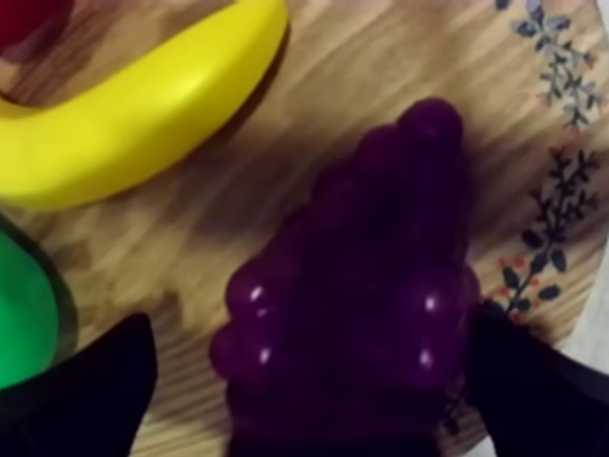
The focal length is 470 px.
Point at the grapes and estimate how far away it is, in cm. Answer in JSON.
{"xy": [366, 268], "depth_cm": 11.3}
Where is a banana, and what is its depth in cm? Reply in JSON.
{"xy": [111, 116], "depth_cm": 12.1}
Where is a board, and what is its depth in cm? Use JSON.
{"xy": [378, 61], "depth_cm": 14.0}
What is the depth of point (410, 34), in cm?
13.5
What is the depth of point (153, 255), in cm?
17.1
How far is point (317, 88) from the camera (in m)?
0.146
